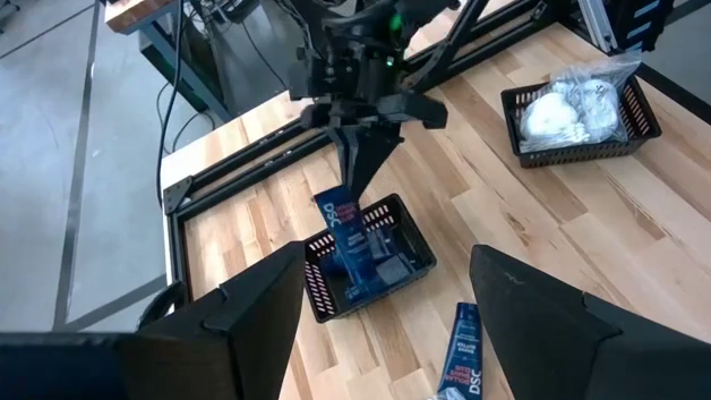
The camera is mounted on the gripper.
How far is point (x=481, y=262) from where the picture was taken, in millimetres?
97 mm.
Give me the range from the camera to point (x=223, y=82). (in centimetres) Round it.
228 cm.
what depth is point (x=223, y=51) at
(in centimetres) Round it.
248 cm.
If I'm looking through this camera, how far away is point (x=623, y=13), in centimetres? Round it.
64 cm.
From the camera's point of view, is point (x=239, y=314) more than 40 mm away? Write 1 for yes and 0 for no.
1
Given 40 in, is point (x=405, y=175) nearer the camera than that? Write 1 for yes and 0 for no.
1
